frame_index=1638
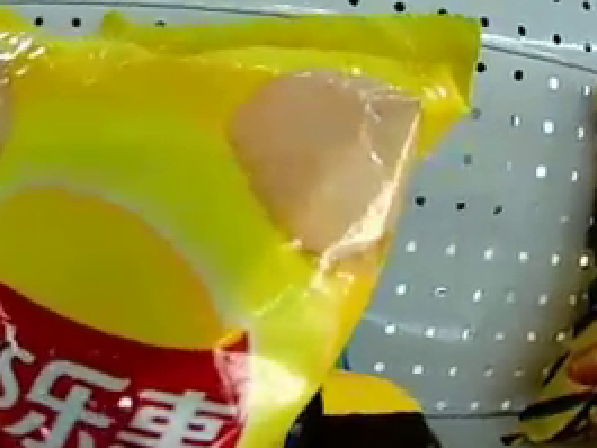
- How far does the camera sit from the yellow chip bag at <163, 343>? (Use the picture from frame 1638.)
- 2.2 inches
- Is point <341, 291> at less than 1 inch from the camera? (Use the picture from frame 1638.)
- No
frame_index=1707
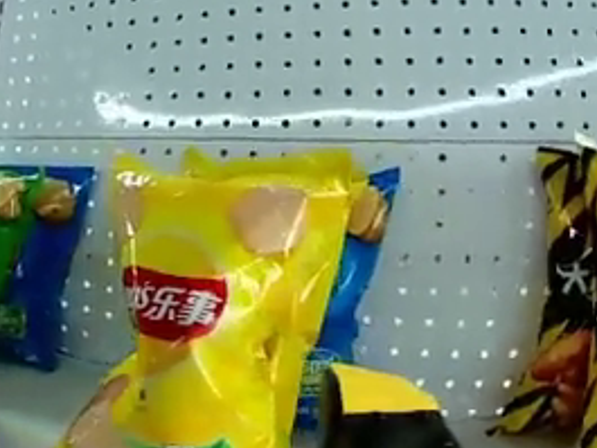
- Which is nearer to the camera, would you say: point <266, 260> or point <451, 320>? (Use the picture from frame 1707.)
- Point <266, 260>
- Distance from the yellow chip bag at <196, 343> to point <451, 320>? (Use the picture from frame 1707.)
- 9.6 inches
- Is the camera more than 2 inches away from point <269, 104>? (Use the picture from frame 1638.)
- Yes
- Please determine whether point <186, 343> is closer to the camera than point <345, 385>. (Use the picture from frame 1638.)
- Yes
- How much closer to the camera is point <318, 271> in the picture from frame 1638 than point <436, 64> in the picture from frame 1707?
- 10.9 inches
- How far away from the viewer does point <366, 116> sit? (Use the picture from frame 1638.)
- 3.1 inches
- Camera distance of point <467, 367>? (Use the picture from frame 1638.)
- 10.9 inches
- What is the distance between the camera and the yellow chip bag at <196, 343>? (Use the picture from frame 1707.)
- 6.8 inches
